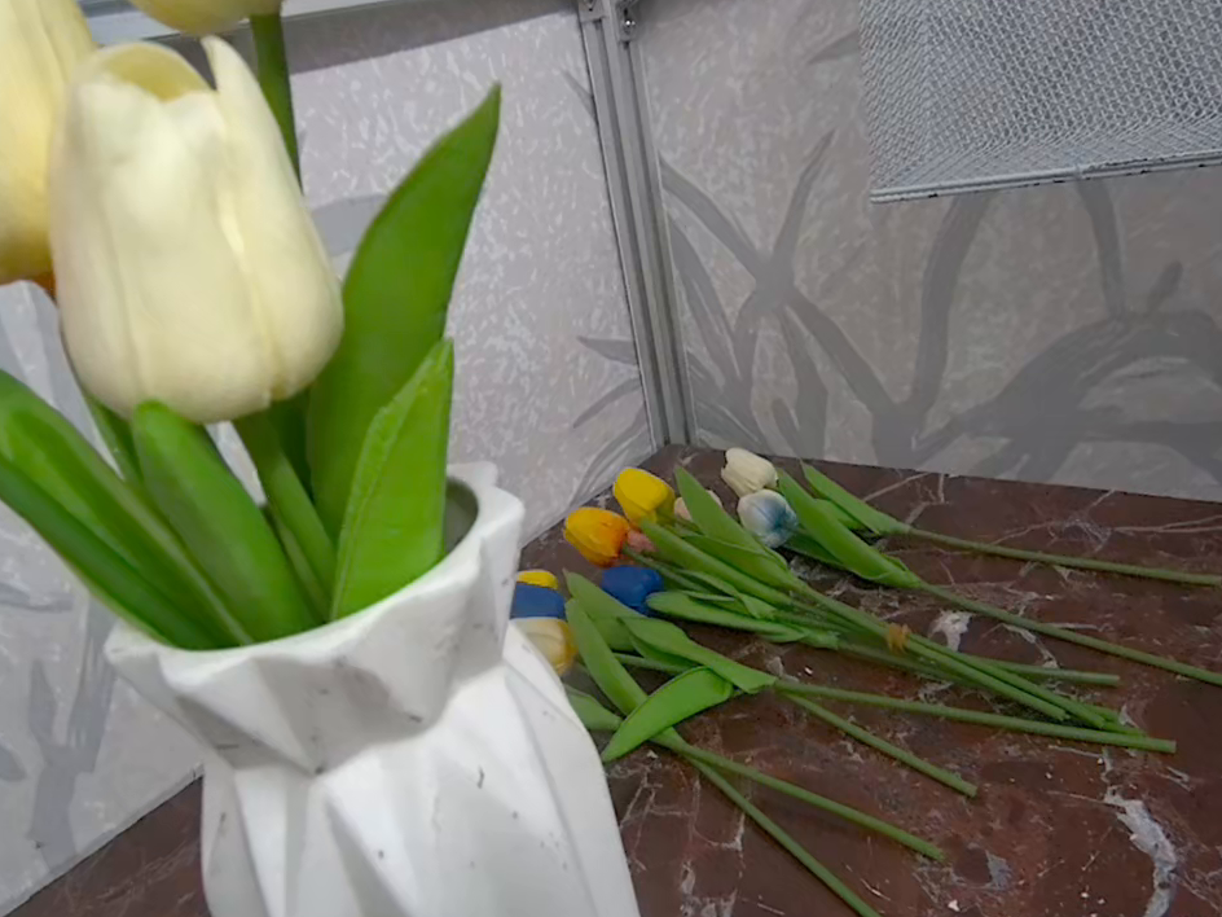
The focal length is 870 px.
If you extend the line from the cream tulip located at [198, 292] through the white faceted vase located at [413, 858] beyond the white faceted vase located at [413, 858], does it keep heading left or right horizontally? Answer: right
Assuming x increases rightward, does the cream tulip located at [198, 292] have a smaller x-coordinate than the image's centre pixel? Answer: yes
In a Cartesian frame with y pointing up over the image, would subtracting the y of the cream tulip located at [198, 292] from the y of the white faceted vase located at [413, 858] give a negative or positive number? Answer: negative
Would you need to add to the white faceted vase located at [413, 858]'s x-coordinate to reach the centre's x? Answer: yes
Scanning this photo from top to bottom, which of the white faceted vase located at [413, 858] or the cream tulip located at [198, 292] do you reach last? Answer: the white faceted vase
